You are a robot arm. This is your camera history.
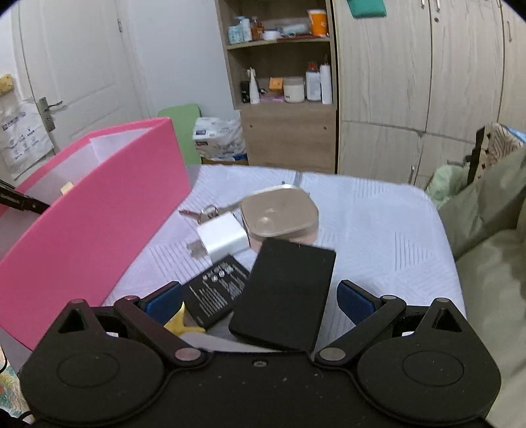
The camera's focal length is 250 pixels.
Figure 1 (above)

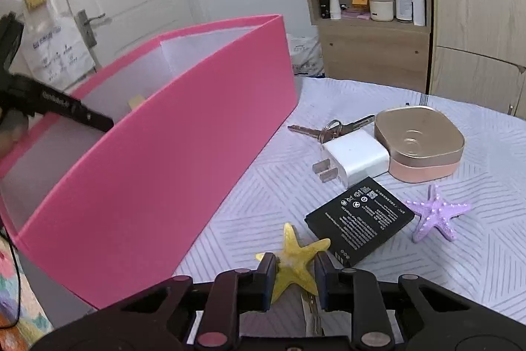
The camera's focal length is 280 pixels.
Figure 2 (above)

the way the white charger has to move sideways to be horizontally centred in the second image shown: left.
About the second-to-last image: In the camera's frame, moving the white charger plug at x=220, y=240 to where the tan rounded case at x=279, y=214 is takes 5.3 centimetres to the right, 2.4 centimetres up and 1.1 centimetres forward.
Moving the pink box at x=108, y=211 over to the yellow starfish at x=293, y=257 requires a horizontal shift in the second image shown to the right.
